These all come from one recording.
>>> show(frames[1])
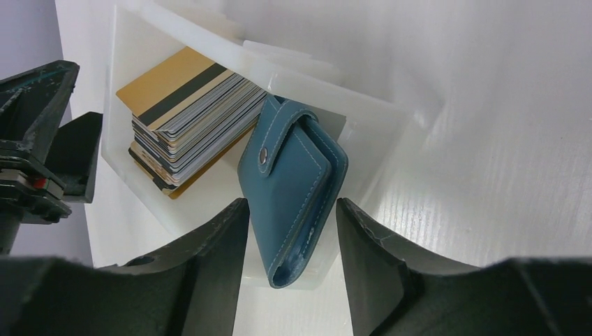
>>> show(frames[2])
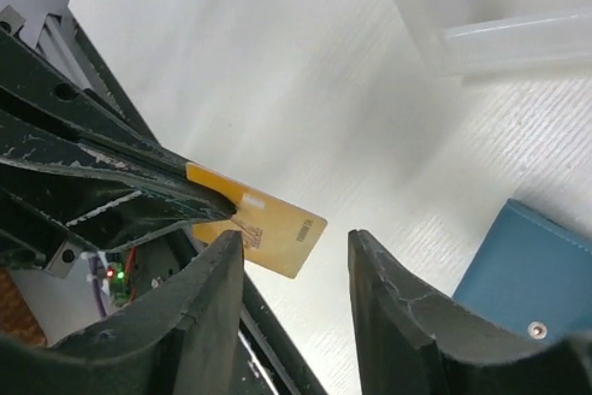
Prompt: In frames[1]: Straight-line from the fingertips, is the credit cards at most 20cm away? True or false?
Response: True

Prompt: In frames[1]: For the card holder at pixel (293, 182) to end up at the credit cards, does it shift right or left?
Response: Left

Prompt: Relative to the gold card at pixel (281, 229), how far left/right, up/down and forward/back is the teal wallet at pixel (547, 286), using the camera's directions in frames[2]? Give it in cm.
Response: 13.4cm to the right / 3.5cm down / 6.7cm forward

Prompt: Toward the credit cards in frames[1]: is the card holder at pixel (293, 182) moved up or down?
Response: Up

